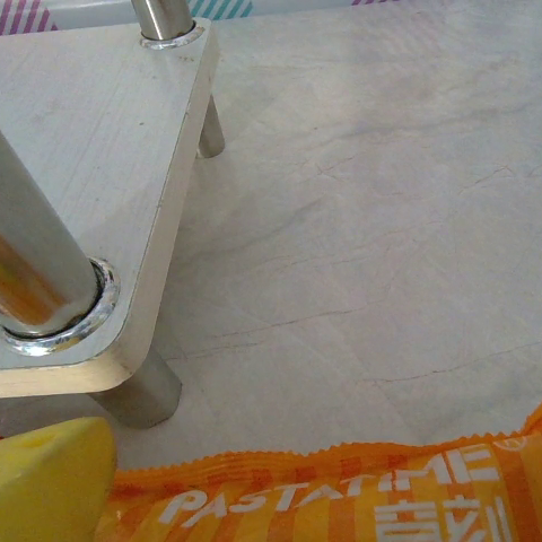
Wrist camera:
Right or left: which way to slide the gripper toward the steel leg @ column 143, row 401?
left

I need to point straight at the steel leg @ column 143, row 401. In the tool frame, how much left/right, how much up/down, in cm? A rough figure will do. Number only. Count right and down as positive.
[-6, 3]

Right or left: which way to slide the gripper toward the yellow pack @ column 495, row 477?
right

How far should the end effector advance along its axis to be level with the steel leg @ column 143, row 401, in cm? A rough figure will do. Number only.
5

